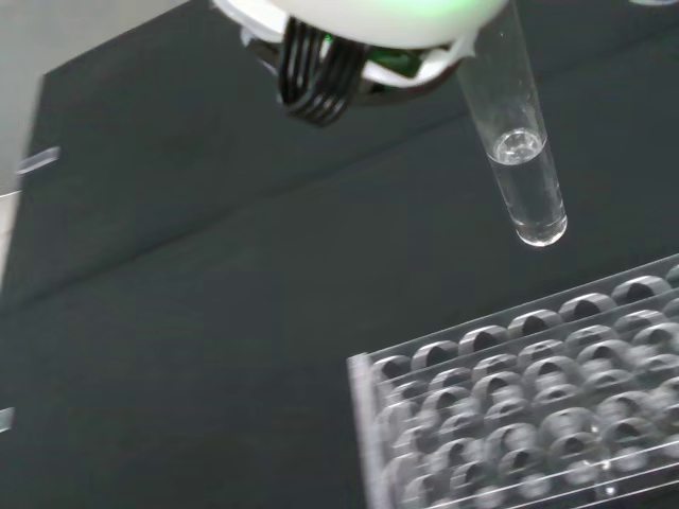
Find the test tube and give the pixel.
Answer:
[517,139]

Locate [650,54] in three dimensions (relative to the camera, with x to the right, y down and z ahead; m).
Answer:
(0.210, -0.137, 0.446)

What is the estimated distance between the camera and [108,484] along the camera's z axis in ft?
1.407

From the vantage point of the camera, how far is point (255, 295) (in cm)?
46.6

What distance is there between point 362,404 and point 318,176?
226mm

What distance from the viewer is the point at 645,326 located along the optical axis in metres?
0.351

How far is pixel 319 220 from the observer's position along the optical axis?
481 millimetres

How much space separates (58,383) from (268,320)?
176 mm

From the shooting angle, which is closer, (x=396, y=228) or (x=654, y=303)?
(x=654, y=303)

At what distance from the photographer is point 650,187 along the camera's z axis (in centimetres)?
39.5

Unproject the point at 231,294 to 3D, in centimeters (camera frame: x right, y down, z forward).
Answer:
(-8.1, 2.9, 47.5)

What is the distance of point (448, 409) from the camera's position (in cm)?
36.7

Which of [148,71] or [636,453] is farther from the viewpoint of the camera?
[148,71]

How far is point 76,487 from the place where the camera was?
1.433 feet

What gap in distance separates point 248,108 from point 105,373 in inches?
10.16

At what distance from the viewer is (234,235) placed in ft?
1.659

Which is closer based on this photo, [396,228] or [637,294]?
[637,294]

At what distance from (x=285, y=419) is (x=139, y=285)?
0.185 meters
